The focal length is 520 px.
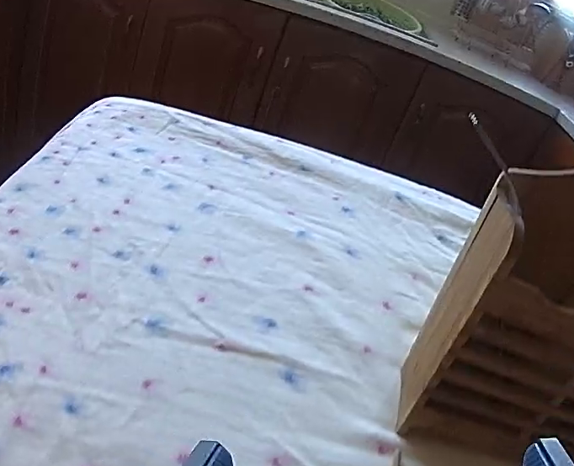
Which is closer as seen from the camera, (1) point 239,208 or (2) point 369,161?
(1) point 239,208

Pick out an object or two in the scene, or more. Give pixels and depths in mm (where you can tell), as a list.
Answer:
- cloth-covered table (104,283): 303 mm
- wooden utensil holder (555,320): 211 mm
- dark-handled utensil (496,156)
- green colander (374,9)

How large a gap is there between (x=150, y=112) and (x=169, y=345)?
0.307 m

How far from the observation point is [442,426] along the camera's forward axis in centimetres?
26.0

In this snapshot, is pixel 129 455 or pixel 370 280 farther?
pixel 370 280

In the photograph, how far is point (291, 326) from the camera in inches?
12.47

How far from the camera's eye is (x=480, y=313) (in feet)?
0.719

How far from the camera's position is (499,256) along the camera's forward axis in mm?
210

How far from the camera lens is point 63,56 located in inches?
49.96

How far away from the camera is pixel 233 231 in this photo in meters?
0.386

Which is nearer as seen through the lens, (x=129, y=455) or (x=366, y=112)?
(x=129, y=455)

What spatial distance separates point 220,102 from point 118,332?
110.0 cm

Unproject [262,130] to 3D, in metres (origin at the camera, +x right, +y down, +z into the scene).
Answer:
(-0.068, -0.264, 1.329)

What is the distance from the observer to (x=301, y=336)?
31.2 cm

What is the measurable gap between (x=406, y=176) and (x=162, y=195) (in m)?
1.030

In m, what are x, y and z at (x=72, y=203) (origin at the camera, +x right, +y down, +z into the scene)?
(-0.157, -0.025, 0.359)

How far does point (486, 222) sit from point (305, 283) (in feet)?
0.475

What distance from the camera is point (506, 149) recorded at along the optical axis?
1254 mm
